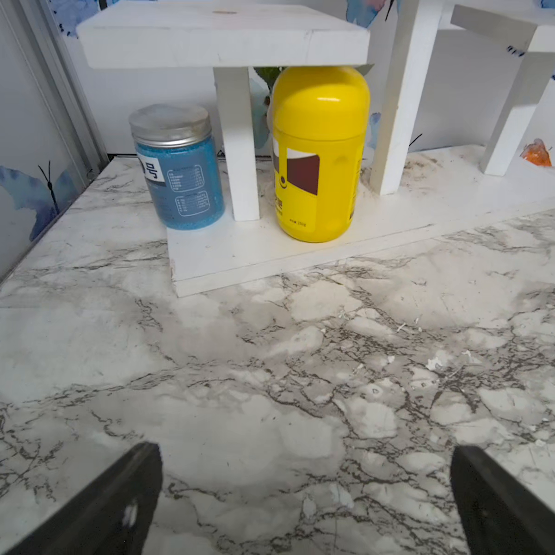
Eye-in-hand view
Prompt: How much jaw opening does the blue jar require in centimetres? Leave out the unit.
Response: 5.9

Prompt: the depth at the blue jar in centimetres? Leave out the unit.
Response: 24.4

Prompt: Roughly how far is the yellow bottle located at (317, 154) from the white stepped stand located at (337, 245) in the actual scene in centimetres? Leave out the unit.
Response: 8.2

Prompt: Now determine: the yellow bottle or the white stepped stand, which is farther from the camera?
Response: white stepped stand

